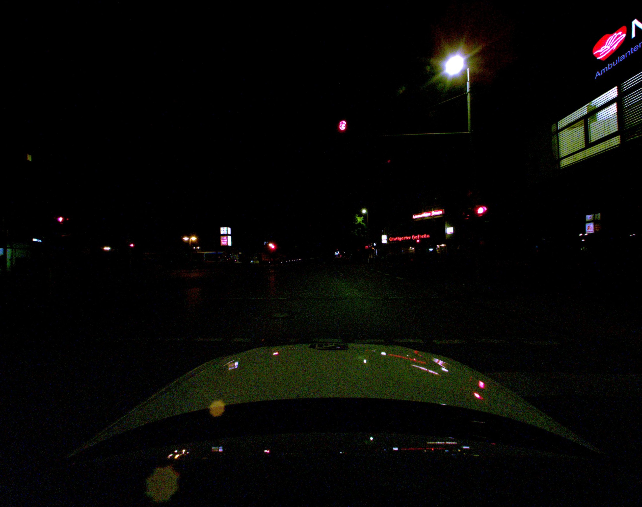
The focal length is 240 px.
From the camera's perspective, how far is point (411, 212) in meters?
37.1

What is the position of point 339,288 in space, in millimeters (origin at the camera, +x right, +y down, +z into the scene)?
(627, 1581, 10652)

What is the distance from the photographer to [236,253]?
55.1m

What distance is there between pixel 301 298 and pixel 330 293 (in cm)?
124

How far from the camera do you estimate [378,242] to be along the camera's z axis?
168 feet

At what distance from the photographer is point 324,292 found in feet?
31.1

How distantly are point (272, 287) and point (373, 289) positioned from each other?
15.5 ft

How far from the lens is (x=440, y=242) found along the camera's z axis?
3585 cm

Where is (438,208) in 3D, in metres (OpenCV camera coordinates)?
(15.86, -6.02, 33.76)

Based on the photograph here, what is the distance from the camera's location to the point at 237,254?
5314 cm

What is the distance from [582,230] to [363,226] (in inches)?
1070

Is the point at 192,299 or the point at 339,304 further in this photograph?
the point at 192,299

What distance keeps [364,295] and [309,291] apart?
2.38 m

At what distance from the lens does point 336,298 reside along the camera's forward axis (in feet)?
26.7

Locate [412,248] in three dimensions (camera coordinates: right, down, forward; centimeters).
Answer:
(1434, -52, 3971)

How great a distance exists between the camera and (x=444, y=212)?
107 ft

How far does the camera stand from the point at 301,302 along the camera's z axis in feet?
24.8

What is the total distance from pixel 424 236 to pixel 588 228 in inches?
860

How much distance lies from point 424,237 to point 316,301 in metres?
31.7
